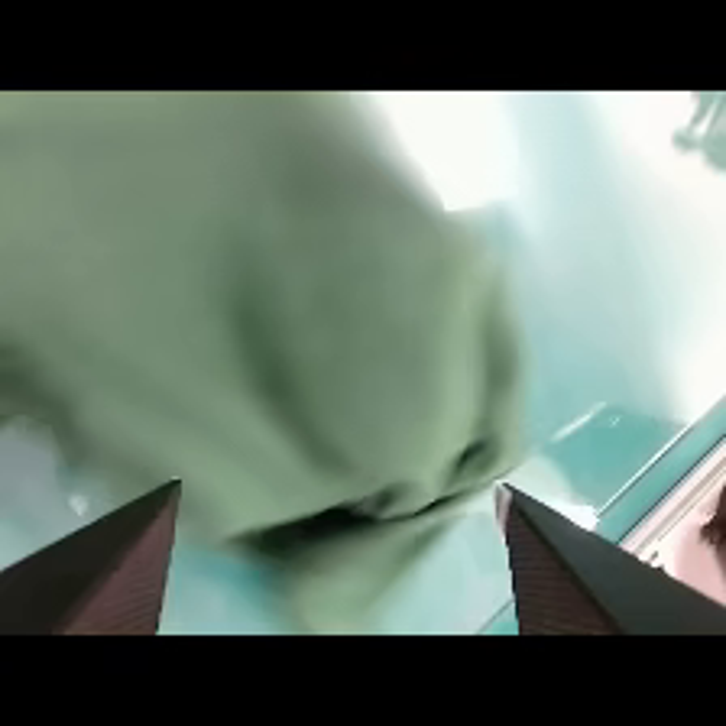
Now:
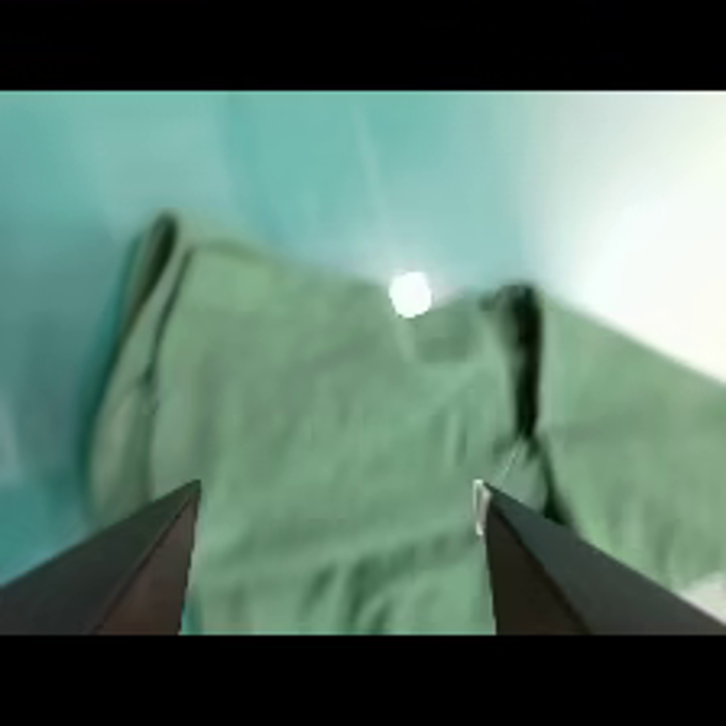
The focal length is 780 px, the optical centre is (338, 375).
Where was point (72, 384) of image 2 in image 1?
out of view
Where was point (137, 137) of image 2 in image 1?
out of view
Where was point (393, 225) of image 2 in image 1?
out of view
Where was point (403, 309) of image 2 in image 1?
out of view
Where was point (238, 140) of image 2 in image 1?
out of view
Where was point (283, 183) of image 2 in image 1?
out of view
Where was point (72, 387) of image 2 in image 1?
out of view
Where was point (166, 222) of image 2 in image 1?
out of view
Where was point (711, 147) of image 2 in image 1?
out of view
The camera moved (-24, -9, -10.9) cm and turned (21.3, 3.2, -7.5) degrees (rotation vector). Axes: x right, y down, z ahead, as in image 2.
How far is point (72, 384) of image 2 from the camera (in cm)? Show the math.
Match in image 1: out of view, so can't triangulate
Depth by eye ≈ 27.6 cm
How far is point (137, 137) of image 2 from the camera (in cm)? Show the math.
Match in image 1: out of view, so can't triangulate
Depth by eye ≈ 29.7 cm
